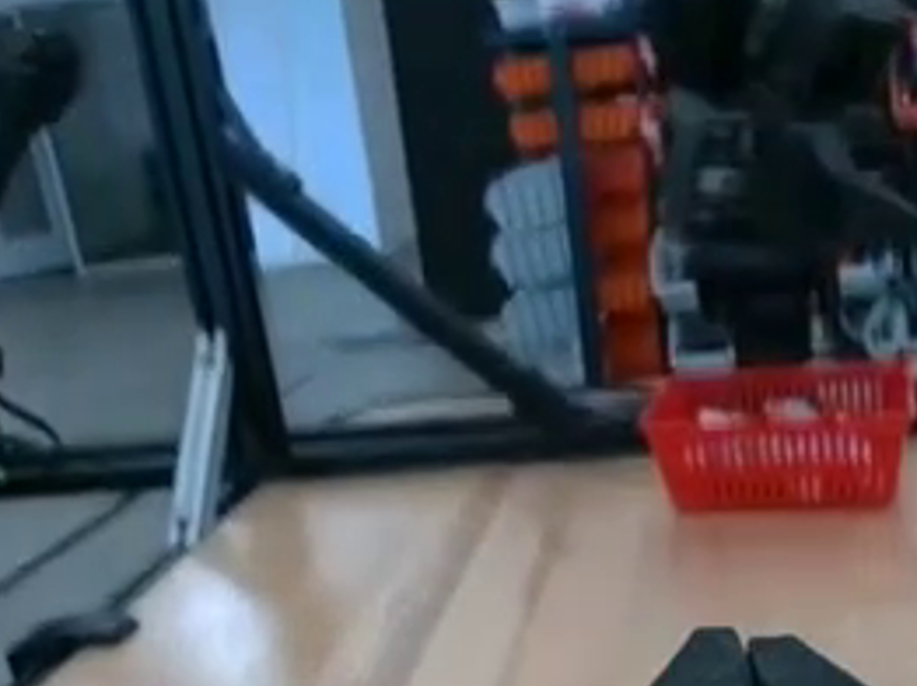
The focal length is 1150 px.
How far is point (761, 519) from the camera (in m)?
0.660
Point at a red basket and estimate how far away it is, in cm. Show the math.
Location: (740, 456)
Edge pixels: (649, 443), (908, 433)
Apparent span = √((908 - 649)² + (443 - 433)²) = 259 px
True span ≈ 14.5 cm
Depth = focal length · true span / apparent span = 1150 · 14.5 / 259 = 64.4 cm
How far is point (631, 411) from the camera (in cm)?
80.2
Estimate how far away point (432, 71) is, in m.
3.836
